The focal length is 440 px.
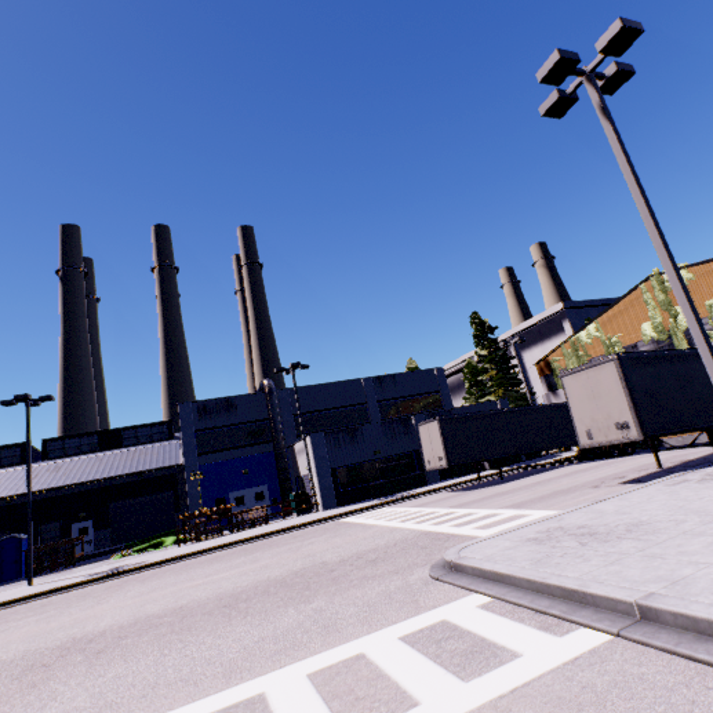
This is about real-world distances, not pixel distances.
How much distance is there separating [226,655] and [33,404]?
25.2m

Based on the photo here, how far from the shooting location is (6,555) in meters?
30.9

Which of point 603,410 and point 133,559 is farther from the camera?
point 133,559

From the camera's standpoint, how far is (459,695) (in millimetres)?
4764

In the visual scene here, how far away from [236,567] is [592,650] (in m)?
13.9

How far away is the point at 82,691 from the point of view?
24.4ft

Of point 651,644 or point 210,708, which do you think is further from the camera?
point 210,708

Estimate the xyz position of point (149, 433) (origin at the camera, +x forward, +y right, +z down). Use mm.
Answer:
(43890, -20288, 7642)

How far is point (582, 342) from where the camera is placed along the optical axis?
1318 inches

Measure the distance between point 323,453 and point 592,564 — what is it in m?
24.0

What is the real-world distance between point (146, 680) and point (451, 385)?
73.7 m

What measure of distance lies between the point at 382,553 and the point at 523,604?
22.1ft

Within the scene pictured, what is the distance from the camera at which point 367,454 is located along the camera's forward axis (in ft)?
103

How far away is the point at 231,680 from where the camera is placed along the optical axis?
21.3ft

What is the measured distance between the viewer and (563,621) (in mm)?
5941

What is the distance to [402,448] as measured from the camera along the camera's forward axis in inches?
1269

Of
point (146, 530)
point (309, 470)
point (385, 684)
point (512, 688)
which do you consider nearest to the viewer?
point (512, 688)

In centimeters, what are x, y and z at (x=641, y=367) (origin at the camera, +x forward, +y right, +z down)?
(1473, 962, 39)

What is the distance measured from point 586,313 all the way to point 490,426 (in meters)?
36.6

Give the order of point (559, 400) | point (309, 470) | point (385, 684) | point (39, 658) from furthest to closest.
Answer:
point (559, 400) > point (309, 470) > point (39, 658) > point (385, 684)

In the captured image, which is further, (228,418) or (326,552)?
(228,418)

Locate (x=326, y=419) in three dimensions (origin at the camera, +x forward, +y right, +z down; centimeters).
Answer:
(3945, -266, 569)

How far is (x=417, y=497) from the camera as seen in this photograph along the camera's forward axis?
26356 millimetres
